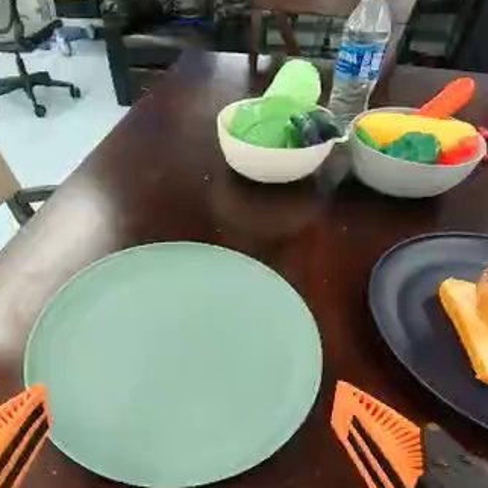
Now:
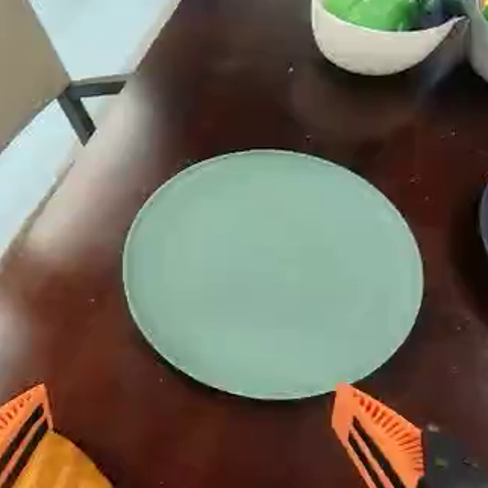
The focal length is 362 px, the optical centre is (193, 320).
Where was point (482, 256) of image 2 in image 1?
[377, 331]
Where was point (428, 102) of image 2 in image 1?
[322, 203]
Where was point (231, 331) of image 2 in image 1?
[137, 412]
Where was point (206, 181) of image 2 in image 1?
[123, 269]
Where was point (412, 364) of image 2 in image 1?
[319, 438]
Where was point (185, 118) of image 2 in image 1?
[110, 217]
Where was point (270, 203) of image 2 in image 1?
[182, 288]
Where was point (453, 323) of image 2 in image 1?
hidden
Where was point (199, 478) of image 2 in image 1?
out of view
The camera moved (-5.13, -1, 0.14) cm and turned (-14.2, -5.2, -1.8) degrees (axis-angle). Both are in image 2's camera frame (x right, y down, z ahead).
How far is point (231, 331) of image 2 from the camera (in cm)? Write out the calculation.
Match in image 1: (137, 412)
Lens distortion: small
With the camera's turn undone = (137, 412) rotated by (14.2, 5.2, 1.8) degrees = (170, 319)
Shift in x = 170 - 231 = -61 px
Pixels from centre = 170 - 193 = -23 px
Depth = (focal length * move right - pixels from centre * move ahead) / shift = (362 * (-5.13) - (-23) * 0.14) / (-61) = (-1857.06 - (-3.22)) / (-61) = -1853.84 / (-61) = 30.4 cm
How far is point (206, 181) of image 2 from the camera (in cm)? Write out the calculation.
Match in image 1: (123, 269)
Lens distortion: small
With the camera's turn undone = (123, 269) rotated by (14.2, 5.2, 1.8) degrees = (156, 172)
Shift in x = 156 - 206 = -50 px
Pixels from centre = 156 - 193 = -37 px
Depth = (focal length * move right - pixels from centre * move ahead) / shift = (362 * (-5.13) - (-37) * 0.14) / (-50) = (-1857.06 - (-5.18)) / (-50) = -1851.88 / (-50) = 37.0 cm
